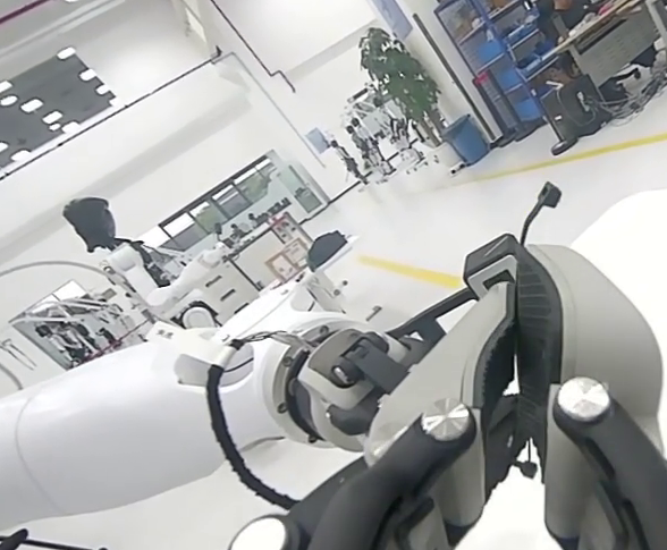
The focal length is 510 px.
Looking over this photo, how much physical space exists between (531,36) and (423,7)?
3.555 feet

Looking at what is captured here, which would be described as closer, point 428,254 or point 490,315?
point 490,315

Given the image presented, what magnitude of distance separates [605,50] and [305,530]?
438.9 cm

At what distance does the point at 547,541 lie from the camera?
1.119 ft

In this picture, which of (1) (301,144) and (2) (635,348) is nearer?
(2) (635,348)

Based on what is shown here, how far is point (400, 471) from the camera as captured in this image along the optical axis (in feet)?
0.262

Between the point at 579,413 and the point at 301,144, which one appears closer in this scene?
the point at 579,413

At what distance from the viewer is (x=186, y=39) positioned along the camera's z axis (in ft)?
24.731

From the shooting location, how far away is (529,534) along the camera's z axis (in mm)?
358

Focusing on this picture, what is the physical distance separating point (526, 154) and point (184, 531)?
360.4 cm

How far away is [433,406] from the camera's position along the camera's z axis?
0.089 meters

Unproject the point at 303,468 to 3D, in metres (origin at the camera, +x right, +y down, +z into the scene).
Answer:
(-0.098, 0.854, 2.385)

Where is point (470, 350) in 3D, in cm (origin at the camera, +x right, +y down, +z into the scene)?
(2.7, 1.5, 9.9)

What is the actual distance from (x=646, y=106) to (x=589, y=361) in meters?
4.046

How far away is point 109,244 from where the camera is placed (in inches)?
118.03

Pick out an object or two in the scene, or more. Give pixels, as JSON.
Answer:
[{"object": "zip tie", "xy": [545, 201]}]

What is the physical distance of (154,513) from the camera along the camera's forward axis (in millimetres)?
3248

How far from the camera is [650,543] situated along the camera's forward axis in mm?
55
